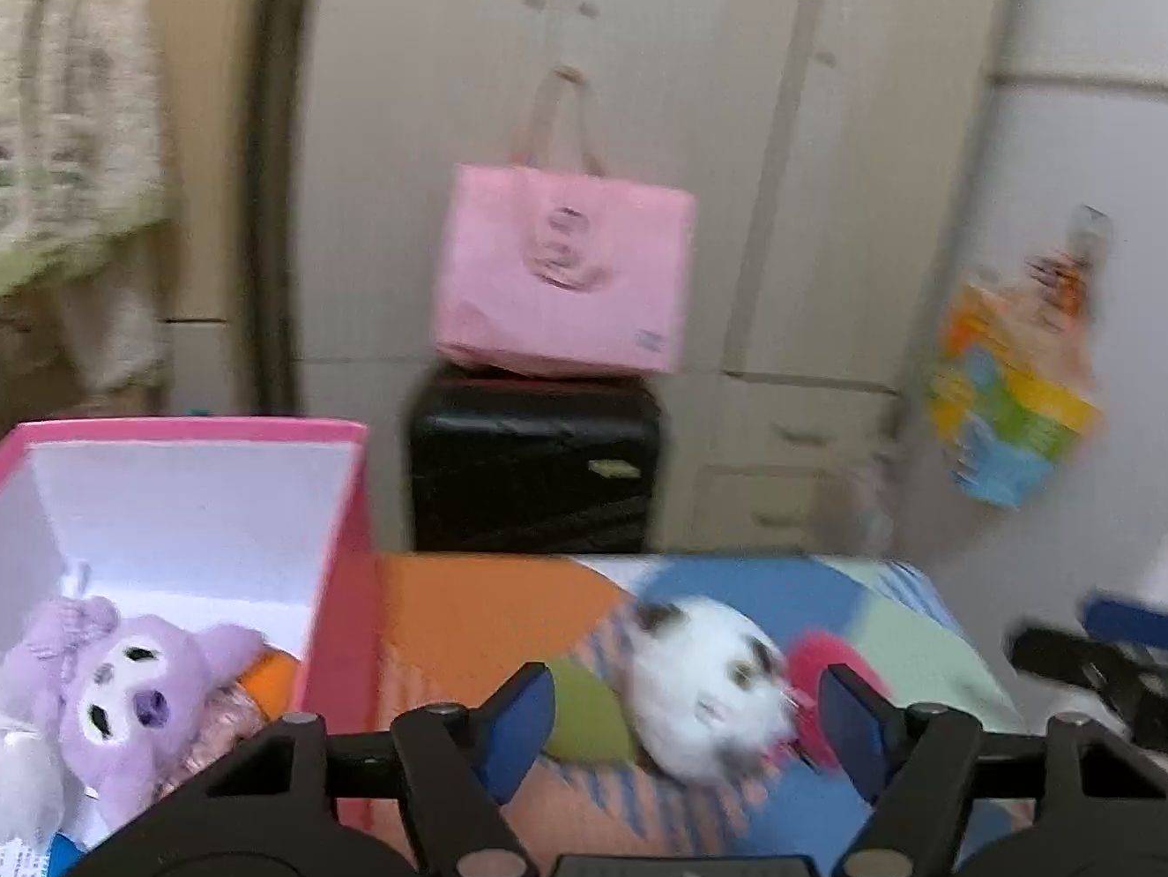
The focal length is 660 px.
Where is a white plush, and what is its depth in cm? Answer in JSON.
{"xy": [709, 704], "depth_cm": 24.7}
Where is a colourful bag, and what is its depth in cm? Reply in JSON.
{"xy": [562, 274], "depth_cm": 80.0}
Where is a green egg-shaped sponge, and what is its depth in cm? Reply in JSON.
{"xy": [591, 732], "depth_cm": 26.4}
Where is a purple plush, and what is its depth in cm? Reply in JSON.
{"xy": [141, 685], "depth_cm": 17.2}
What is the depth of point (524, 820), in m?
0.246
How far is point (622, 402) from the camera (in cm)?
87.2
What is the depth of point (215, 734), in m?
0.185
